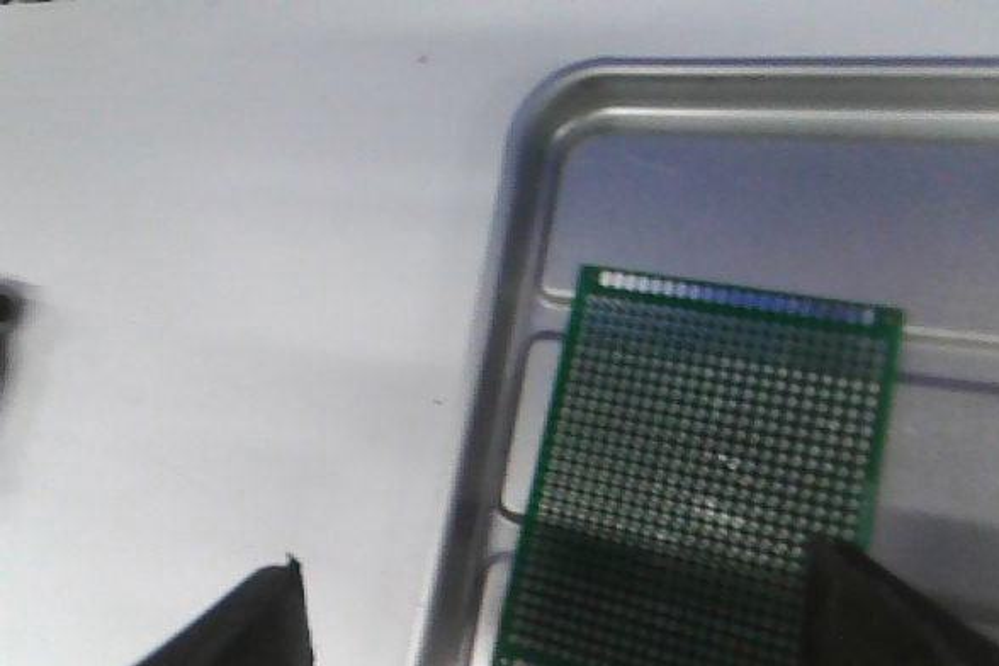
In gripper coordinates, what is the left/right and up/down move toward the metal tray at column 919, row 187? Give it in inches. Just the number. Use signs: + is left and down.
(-2.6, -2.0)
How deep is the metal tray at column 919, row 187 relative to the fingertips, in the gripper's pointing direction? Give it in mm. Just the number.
60
